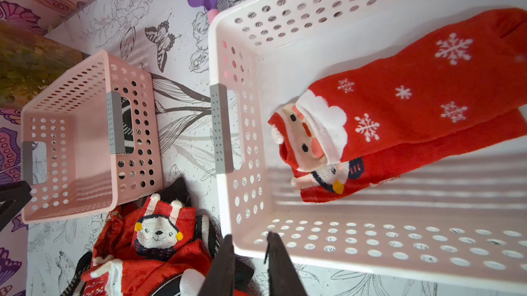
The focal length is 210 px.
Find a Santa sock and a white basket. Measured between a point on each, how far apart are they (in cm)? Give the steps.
Santa sock: pixel (474, 70), depth ~ 15.2 cm
White basket: pixel (455, 230), depth ~ 16.0 cm
Gap in the image plane ~ 11.5 cm
Depth gap = 16.0 - 15.2 = 0.8 cm
Distance = sqrt(gap in the image plane**2 + depth gap**2) = sqrt(11.5**2 + 0.8**2) = 11.5 cm
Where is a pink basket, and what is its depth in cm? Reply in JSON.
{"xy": [95, 178], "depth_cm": 42.1}
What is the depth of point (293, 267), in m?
0.074
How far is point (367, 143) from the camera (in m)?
0.187
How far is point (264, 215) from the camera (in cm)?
22.9
